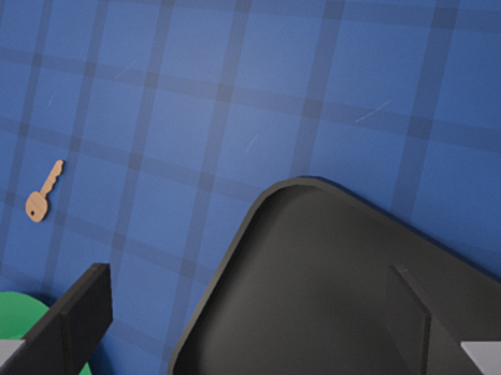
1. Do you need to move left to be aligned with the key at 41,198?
yes
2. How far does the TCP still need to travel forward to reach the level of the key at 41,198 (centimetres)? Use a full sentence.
The approach-axis offset between the TCP and the key at 41,198 is 14.8 centimetres.
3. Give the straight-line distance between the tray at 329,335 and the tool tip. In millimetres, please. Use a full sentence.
From the fingertips, the distance to the tray at 329,335 comes to 97 millimetres.
